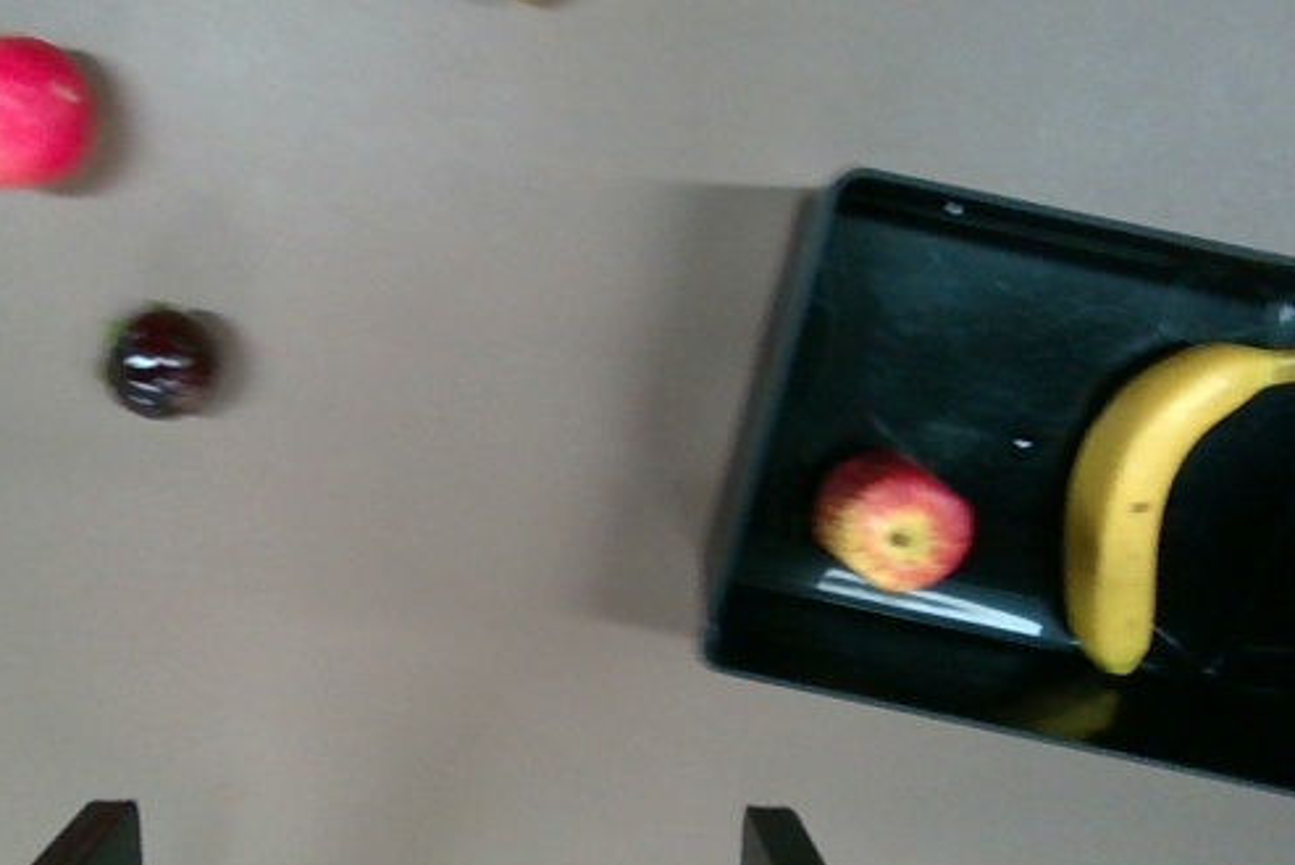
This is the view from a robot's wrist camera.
Q1. Confirm or deny: the apple is wider than 100 mm. Return a boolean.
A1. False

Q2. The banana — depth? Tell me briefly.
A2. Roughly 516 mm.

Q3. Estimate how far from the lens the apple is. Tell me briefly.
A3. The apple sits about 506 mm away.

